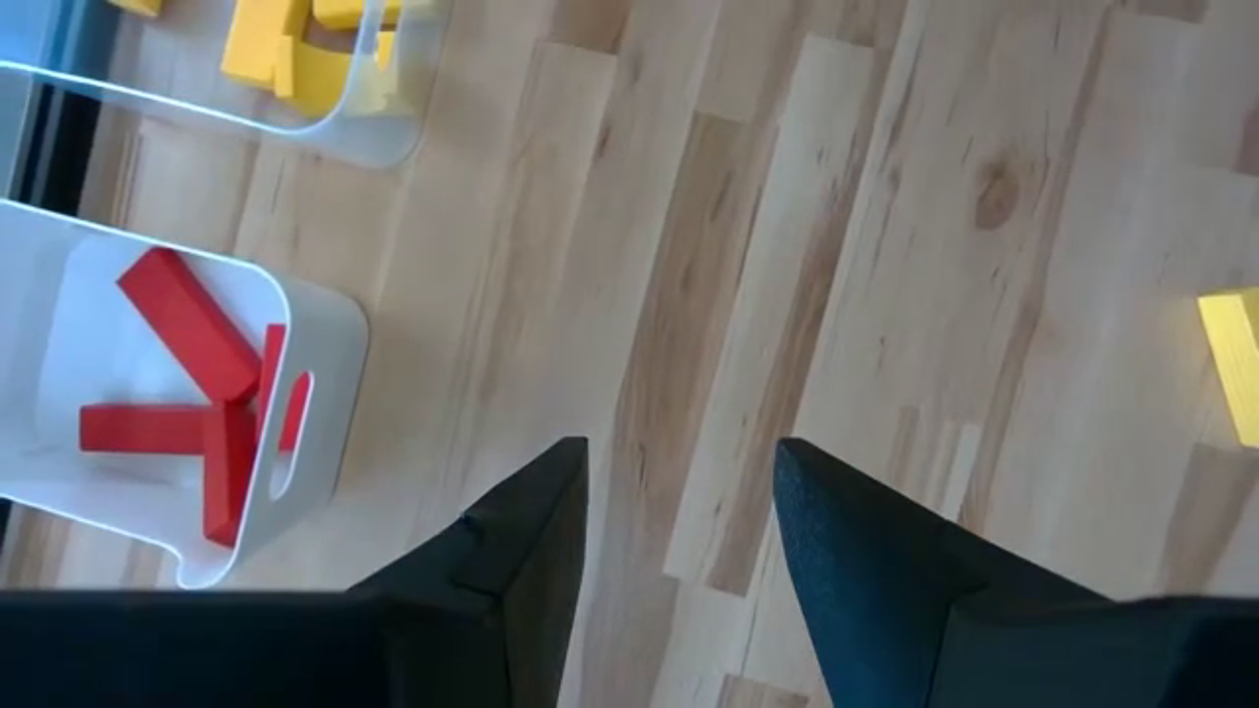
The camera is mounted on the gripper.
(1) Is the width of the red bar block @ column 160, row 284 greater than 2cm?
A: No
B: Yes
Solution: B: Yes
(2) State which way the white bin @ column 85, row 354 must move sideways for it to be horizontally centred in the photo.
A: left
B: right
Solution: B: right
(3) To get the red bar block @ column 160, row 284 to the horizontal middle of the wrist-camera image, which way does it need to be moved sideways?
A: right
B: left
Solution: A: right
